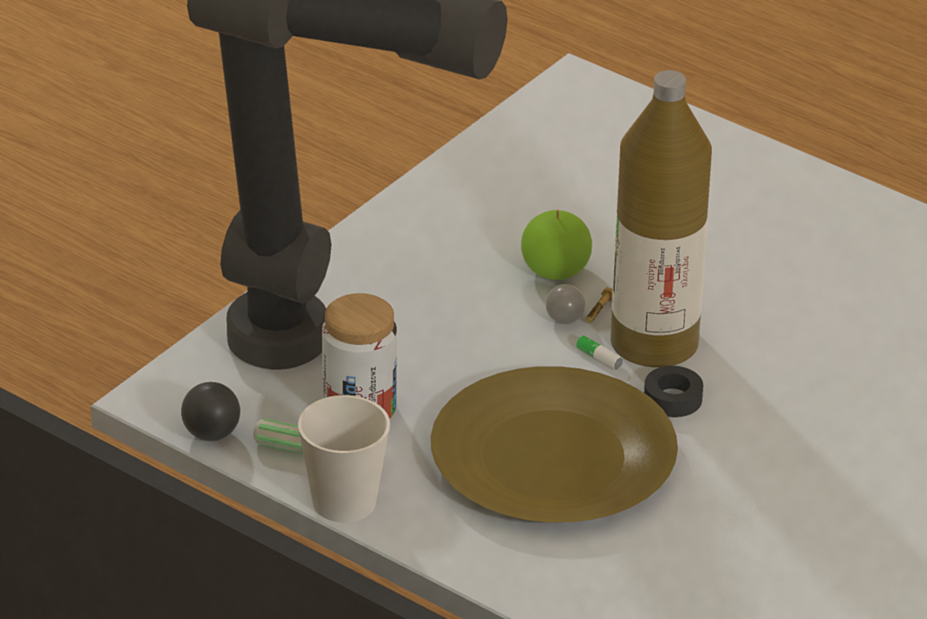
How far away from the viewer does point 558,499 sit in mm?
3552

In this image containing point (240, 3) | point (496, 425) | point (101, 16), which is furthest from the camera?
point (101, 16)

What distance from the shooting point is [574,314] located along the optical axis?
3.754m

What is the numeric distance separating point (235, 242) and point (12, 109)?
1.685 meters

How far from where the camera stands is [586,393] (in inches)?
144.41

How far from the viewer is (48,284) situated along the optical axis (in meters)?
4.952

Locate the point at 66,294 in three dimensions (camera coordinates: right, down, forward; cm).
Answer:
(-51.9, -1.9, 493.6)

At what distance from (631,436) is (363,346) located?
0.900 ft

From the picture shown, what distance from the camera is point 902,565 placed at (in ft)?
11.452

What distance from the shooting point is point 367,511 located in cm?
352.9

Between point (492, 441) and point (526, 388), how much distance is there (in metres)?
0.079

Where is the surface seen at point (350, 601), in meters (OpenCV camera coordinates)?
(-0.089, 0.231, 3.001)

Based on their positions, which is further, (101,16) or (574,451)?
(101,16)

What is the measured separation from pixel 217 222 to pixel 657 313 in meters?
1.487

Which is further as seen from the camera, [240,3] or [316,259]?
[316,259]

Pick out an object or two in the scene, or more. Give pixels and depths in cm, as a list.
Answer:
- bottle (660,230): 362.2 cm

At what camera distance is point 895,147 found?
17.181ft

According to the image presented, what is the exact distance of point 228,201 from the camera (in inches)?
201.13
